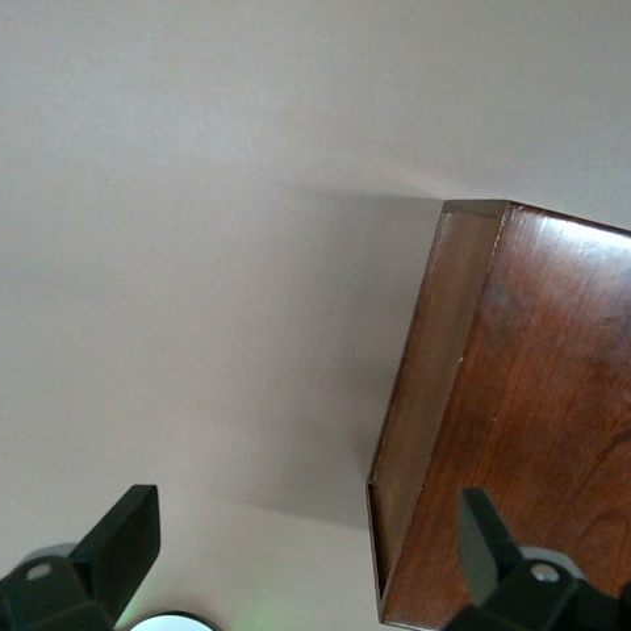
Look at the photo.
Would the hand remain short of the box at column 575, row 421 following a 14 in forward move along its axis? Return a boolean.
False

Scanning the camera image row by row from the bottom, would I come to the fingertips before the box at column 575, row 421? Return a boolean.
True

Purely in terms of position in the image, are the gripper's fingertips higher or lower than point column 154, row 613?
Higher

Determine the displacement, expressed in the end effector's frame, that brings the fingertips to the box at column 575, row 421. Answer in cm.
right: 18.2, down: 3.0, forward: 20.7

